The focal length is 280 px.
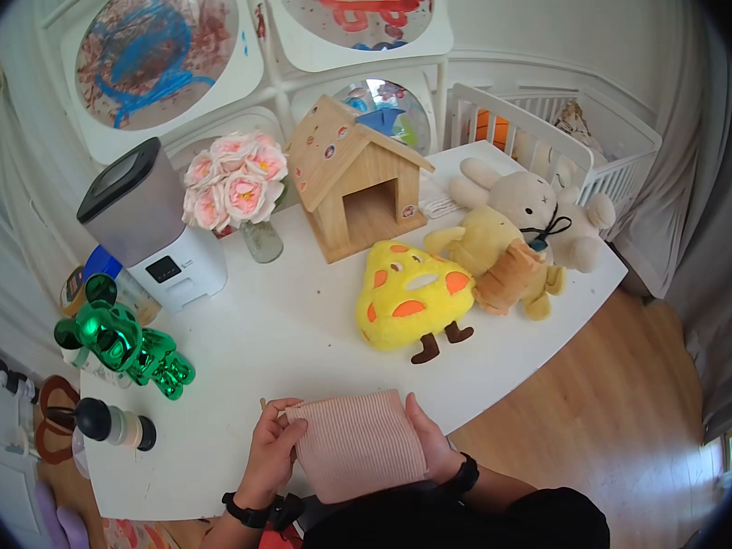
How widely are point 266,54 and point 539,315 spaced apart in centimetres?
75.3

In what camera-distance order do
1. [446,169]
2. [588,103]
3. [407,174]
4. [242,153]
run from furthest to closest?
1. [588,103]
2. [446,169]
3. [407,174]
4. [242,153]

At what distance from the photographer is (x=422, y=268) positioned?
0.418 m

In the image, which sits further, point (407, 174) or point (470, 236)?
point (407, 174)

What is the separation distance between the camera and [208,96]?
433 mm

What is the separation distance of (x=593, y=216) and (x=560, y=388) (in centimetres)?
91.2

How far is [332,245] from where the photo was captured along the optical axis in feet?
1.787

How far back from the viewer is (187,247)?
45.4cm

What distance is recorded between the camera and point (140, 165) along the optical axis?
307mm

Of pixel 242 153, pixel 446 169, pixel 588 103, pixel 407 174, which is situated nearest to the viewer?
pixel 242 153

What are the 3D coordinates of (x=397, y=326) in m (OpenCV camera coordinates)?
(0.043, 0.071, 0.384)

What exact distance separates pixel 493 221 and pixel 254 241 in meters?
0.443

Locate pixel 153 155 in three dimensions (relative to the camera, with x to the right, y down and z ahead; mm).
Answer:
(-339, -191, 326)

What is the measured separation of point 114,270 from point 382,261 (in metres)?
0.512

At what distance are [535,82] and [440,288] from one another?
1.366 m

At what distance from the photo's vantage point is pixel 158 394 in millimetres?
405

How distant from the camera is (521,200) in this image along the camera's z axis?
1.560 feet

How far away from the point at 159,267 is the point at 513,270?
1.958 feet

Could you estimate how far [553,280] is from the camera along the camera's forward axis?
16.39 inches

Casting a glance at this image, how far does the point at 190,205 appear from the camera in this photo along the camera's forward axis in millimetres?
392

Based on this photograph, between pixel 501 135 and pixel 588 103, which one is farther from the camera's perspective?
pixel 588 103

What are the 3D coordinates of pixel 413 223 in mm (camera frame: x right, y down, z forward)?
(101, -107, 585)

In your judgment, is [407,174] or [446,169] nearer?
[407,174]
